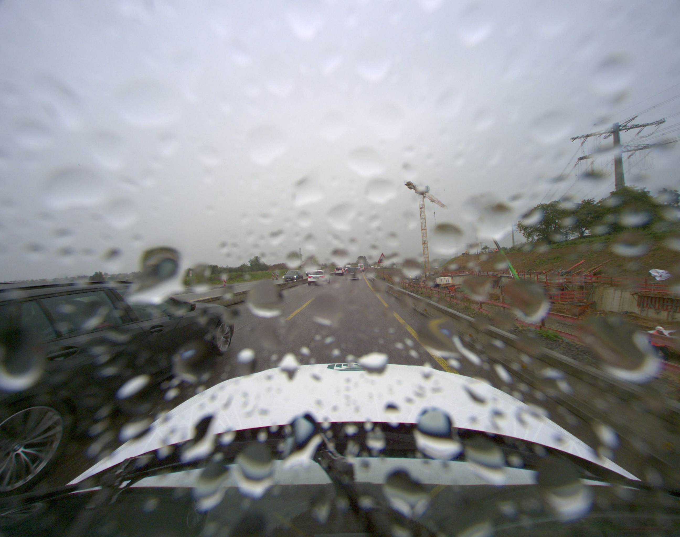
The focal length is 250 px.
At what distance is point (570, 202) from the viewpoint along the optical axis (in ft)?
241

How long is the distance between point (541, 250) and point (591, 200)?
23.4 meters

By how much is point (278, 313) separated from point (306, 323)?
2042 mm

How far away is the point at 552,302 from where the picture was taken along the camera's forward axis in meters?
33.3

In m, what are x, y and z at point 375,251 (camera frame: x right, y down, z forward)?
(3.21, -1.61, 27.05)

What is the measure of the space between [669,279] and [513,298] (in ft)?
47.0

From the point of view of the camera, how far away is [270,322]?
287 inches

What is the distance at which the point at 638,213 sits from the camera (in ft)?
195

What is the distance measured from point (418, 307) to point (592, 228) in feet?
252

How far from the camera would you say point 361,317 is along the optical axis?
782 cm

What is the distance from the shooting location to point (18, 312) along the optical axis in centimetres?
195

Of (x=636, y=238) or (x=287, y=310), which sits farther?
(x=636, y=238)

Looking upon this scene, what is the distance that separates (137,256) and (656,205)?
4097 inches

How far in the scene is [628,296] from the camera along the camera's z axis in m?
28.5

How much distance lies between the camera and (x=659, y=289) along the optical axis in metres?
24.6

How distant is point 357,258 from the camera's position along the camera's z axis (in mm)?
27118

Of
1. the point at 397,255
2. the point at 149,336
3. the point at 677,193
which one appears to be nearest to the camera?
the point at 149,336

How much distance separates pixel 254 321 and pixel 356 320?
3.00 meters

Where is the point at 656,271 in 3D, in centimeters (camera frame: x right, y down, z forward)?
(3492, 54, 2851)

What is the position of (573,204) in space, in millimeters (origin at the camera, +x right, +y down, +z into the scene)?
(65887, -17775, 73427)

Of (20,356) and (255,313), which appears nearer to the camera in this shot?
(20,356)

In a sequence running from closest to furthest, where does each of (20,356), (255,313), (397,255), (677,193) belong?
(20,356), (255,313), (397,255), (677,193)

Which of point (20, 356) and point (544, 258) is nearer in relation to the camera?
point (20, 356)
